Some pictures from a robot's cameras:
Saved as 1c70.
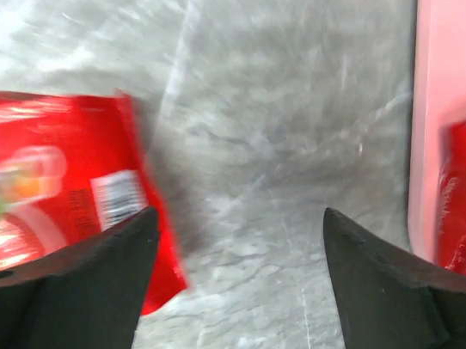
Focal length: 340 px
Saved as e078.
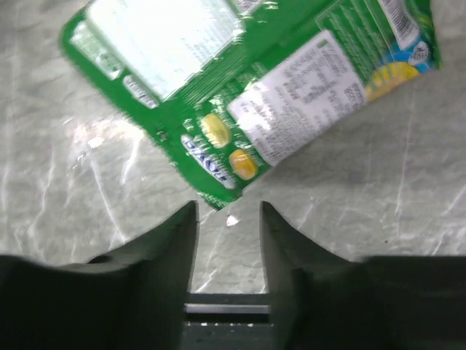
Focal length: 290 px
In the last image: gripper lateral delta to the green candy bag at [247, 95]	1 cm to the right
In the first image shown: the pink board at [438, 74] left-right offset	14 cm to the right
